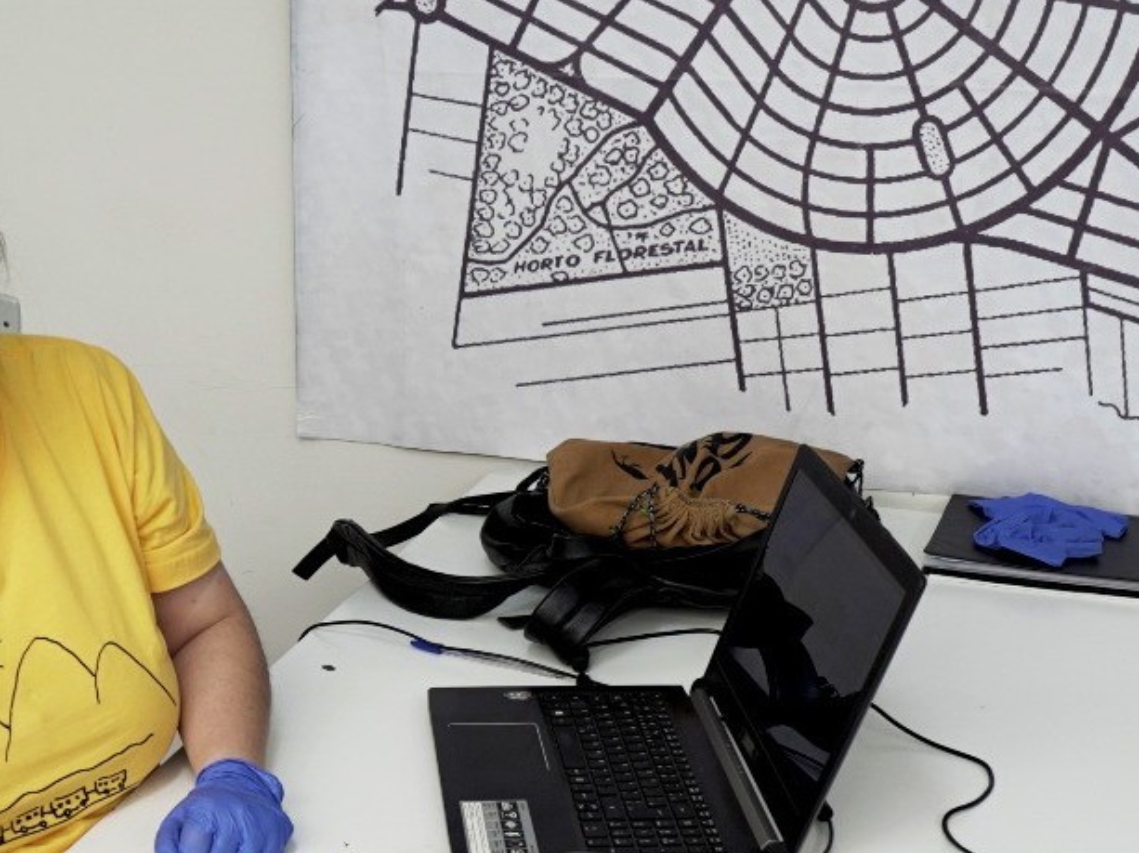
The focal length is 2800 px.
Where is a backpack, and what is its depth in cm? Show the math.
Location: (593, 536)
Opposite edges: (301, 578), (857, 484)
Span in the image = sqrt((857 - 301)^2 + (578 - 484)^2) = 564 px
True span ≈ 54.8 cm
Distance = focal length * true span / span in the image = 2800 * 54.8 / 564 = 272.1 cm
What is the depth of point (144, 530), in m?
2.408
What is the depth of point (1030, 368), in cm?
293.7
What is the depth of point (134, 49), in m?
3.162
